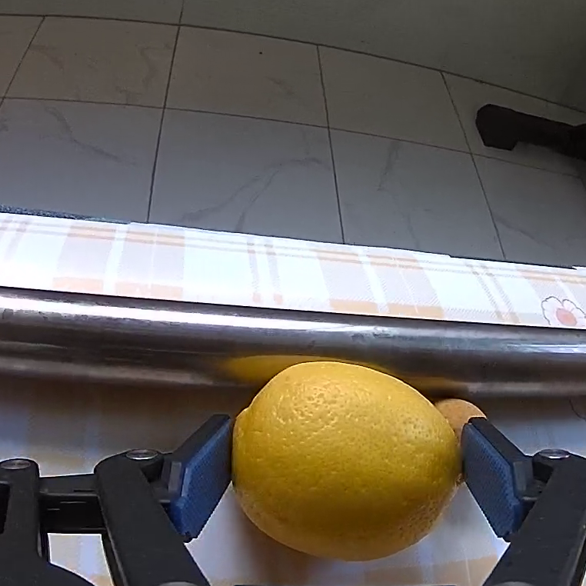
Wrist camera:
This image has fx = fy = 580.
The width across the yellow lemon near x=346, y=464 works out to 5.4 cm.
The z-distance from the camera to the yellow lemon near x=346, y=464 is 12.3 cm.
